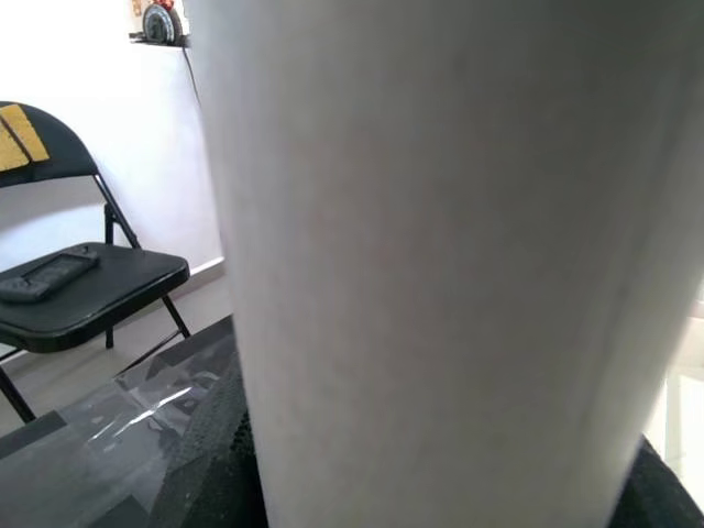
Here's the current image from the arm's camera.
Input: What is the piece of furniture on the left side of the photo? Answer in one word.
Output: Chair
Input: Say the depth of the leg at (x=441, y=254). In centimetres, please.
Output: 5 cm
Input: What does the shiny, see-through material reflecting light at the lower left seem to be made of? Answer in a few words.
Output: Clear plastic
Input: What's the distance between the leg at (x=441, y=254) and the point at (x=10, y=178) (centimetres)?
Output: 109 cm
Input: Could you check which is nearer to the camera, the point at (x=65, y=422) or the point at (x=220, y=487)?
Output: the point at (x=220, y=487)
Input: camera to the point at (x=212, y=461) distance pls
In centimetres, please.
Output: 6 cm
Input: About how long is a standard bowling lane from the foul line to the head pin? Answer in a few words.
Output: About 18 meters (60 feet)
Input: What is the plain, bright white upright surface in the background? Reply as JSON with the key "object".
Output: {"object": "wall"}
